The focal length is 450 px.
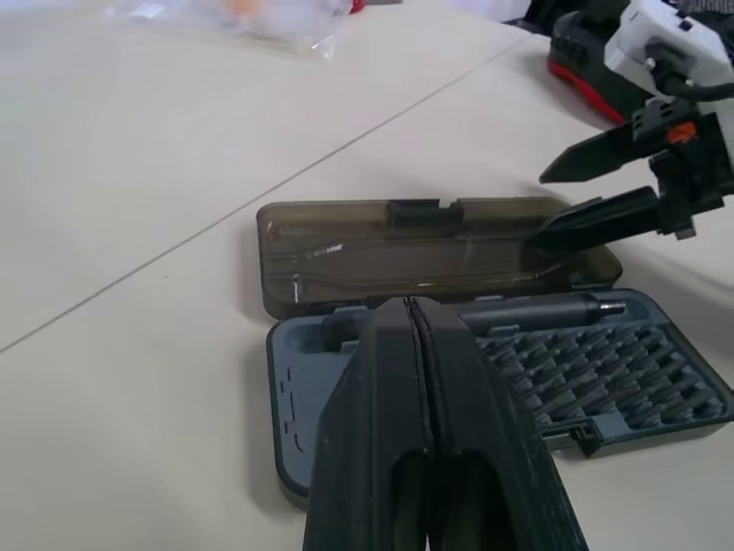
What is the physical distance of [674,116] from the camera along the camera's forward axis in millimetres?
222

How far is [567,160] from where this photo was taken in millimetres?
294

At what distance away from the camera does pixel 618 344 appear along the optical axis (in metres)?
0.211

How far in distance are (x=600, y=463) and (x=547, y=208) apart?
16.8cm

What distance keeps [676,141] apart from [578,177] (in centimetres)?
7.3

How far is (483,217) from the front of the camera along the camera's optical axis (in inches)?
11.28

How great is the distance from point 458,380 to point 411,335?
0.012 metres

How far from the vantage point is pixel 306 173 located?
1.025 ft

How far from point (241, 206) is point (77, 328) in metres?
0.115

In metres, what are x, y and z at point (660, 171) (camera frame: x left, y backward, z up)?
(-0.152, -0.231, 0.055)

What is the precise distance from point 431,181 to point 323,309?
154mm

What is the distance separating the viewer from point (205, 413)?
18.1 centimetres

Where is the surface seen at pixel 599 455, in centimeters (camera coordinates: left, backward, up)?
(-9.6, -18.5, -7.3)

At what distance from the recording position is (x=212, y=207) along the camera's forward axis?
274 mm

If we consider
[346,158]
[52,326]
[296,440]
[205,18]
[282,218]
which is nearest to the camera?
[296,440]

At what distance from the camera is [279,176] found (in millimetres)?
306

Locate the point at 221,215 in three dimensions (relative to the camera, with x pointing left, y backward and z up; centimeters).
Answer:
(8.5, -27.0, 3.8)

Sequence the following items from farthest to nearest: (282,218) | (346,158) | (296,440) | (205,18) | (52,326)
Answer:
(205,18), (346,158), (282,218), (52,326), (296,440)

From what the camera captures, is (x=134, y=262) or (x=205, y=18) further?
(x=205, y=18)

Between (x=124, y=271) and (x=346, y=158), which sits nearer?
(x=124, y=271)

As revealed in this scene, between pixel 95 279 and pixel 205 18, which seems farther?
pixel 205 18

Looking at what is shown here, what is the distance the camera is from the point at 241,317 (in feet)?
0.714

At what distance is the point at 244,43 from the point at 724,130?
1.390ft
